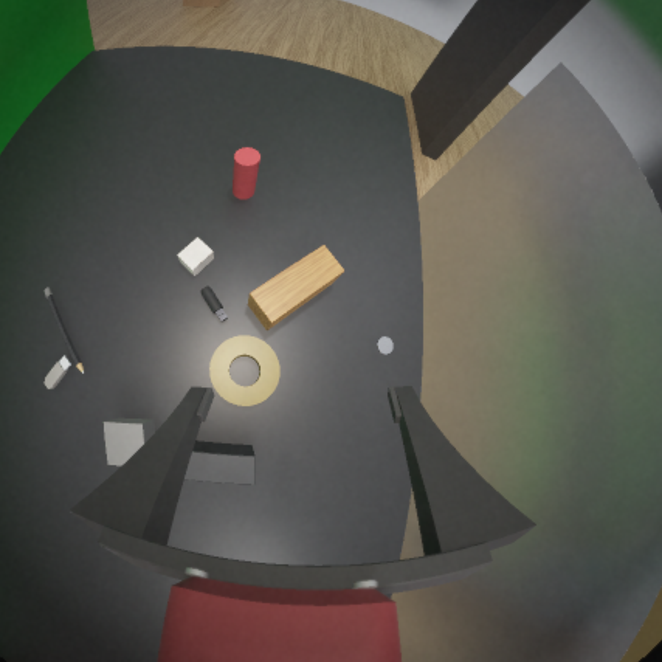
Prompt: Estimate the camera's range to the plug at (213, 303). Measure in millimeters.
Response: 287

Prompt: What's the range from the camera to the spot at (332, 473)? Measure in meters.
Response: 0.31

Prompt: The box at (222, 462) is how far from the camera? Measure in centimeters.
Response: 23

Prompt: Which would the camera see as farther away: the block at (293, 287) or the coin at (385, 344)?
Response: coin

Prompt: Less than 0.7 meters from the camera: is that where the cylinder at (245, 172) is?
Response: yes

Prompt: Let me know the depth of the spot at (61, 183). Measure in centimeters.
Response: 25

